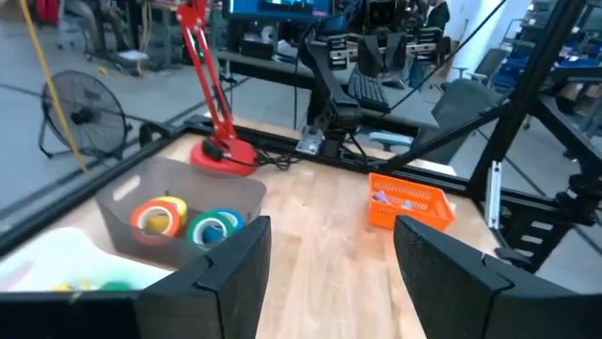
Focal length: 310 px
Compute the depth of the spot at <364, 90> in camera coordinates. A rough figure will do.
103 centimeters
Where along the depth axis is the spot at <88, 281>, counting from the camera? A rough figure will do.
34 centimeters
If you measured from the camera, would the spot at <44, 21> or the spot at <552, 168> be closer?
The spot at <552, 168>
